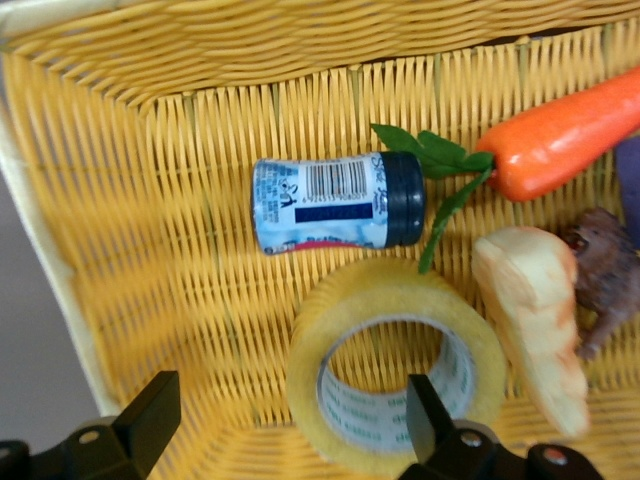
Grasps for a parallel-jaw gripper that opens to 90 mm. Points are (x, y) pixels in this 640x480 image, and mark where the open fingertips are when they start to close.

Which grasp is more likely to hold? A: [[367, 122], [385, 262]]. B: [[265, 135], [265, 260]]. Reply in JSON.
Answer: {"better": "B", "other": "blocked"}

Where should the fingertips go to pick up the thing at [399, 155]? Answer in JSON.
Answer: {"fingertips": [[268, 118], [287, 274]]}

